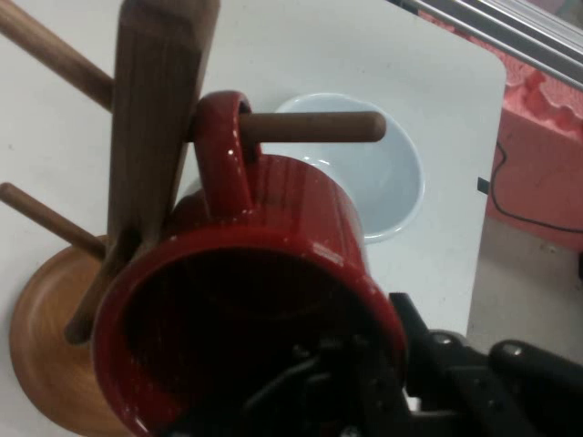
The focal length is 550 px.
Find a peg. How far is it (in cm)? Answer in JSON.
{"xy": [319, 126], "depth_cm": 16.0}
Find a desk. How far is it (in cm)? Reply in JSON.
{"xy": [301, 46], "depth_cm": 57.6}
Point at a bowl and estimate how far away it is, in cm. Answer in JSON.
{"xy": [392, 174], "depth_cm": 47.4}
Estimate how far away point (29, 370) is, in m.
0.356
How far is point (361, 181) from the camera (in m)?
0.493
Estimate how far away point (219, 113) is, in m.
0.162
